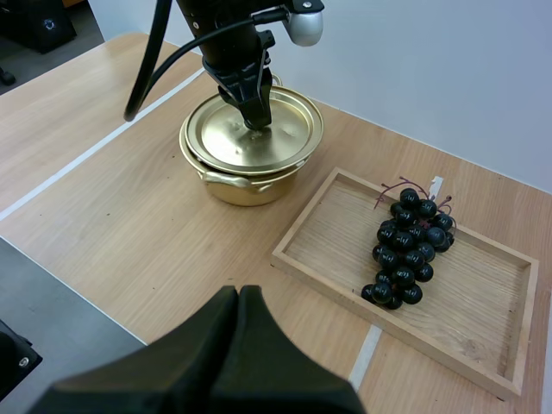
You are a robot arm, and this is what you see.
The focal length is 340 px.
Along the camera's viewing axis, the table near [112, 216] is 414 millimeters out.
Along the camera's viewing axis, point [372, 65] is 481 millimeters out.
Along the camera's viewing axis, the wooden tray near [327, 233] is 403 millimeters out.
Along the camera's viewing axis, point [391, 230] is 362 millimeters out.
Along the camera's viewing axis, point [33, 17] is 1705 millimeters out.
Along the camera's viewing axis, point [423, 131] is 509 millimeters out.
